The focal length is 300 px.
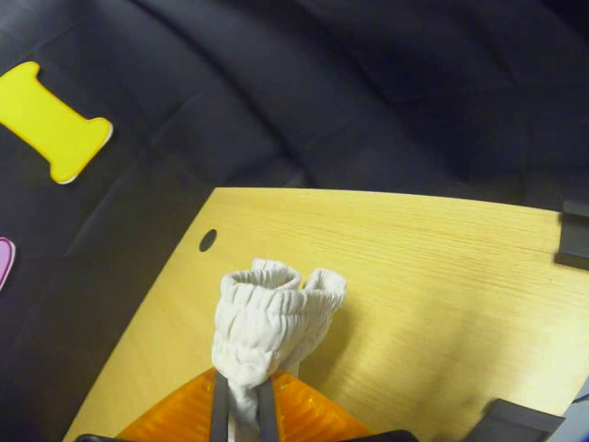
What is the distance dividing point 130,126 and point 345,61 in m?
0.487

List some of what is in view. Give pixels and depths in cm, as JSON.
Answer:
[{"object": "gathered elastic waist", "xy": [274, 310], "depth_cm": 13.5}, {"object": "table", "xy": [455, 274], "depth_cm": 22.5}]

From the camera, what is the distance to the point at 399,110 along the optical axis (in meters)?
0.582

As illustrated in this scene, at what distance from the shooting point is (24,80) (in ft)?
1.009

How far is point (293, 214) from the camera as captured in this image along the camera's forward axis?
0.433m

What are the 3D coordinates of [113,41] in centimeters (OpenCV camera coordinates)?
(-36.8, -48.0, 43.3)

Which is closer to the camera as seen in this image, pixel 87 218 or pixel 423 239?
pixel 423 239

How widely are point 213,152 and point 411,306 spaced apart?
0.626 m

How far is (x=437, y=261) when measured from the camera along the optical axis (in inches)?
9.61

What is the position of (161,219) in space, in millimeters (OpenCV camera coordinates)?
(-306, -7, 622)

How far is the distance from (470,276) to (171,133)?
2.152 feet

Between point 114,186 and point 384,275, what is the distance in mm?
554

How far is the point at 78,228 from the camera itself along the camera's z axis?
18.60 inches

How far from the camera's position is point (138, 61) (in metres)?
0.494

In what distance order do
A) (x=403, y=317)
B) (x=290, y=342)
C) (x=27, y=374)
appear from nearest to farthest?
(x=290, y=342), (x=403, y=317), (x=27, y=374)

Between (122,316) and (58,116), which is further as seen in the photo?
(122,316)

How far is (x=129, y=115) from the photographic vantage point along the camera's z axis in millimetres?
517

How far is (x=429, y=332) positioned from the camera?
0.678 ft
